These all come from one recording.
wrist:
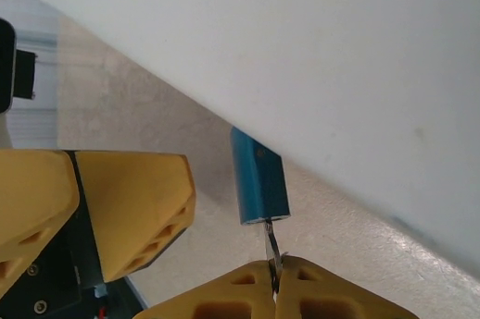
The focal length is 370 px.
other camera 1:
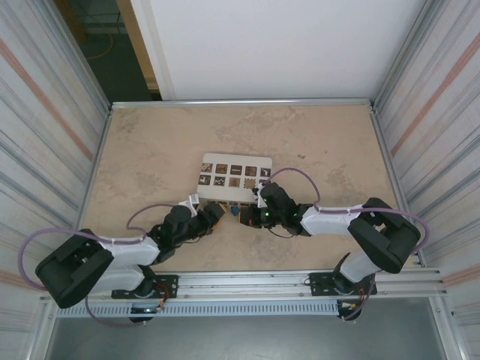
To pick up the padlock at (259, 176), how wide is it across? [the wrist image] 12 mm
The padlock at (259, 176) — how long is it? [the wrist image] 19 mm
